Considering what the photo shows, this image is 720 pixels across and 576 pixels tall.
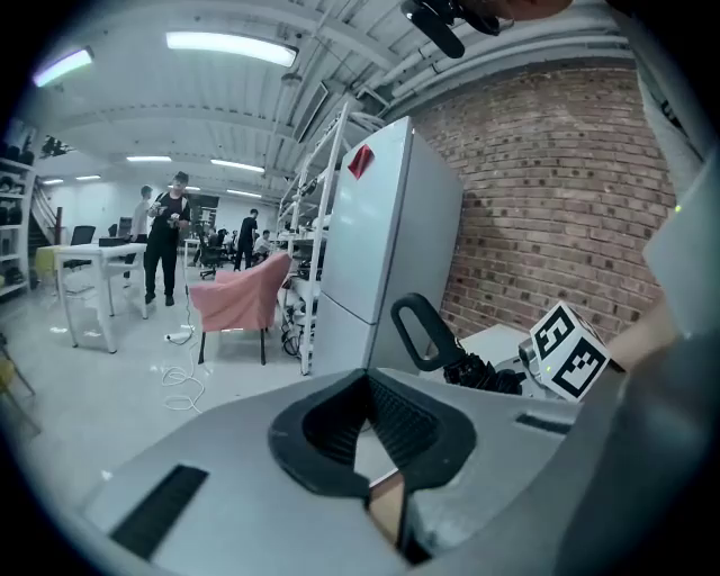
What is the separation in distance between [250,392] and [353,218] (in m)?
1.186

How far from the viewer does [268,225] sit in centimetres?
436.9

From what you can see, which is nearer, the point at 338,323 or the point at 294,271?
the point at 338,323

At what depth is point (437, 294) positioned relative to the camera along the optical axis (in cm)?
89.3

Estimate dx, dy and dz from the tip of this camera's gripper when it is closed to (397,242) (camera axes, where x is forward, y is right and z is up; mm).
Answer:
(508, 130, 219)

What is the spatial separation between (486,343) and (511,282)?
408mm

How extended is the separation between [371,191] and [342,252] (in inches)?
12.36

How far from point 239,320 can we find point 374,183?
1.210m

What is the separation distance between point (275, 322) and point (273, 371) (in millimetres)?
864

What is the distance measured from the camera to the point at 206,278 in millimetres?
2822

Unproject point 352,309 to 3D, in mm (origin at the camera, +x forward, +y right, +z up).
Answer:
(721, -35, -100)

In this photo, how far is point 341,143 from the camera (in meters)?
0.915

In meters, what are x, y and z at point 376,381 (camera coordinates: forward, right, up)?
(0.093, 0.009, -0.057)

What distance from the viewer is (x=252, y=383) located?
3.061 feet

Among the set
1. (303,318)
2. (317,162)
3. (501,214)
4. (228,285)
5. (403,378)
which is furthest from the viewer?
(317,162)

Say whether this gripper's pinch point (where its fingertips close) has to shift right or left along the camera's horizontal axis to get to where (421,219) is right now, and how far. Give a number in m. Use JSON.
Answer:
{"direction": "right", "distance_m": 0.246}

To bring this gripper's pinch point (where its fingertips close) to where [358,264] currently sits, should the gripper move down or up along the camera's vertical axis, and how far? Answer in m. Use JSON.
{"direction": "up", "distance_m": 0.145}

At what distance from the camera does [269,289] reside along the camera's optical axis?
3.722ft

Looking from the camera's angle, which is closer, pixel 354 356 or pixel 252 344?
pixel 354 356

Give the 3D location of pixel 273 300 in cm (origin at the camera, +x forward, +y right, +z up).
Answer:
(123.2, -67.3, -11.2)

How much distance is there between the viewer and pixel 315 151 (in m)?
1.297

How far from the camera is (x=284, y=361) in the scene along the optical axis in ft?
4.065

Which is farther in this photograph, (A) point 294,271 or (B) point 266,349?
(A) point 294,271

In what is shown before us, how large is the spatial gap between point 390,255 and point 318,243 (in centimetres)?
54.8

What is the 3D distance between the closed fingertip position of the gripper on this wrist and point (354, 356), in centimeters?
63.9

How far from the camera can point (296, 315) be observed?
1326 millimetres

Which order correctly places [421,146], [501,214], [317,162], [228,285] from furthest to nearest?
[317,162] → [228,285] → [501,214] → [421,146]
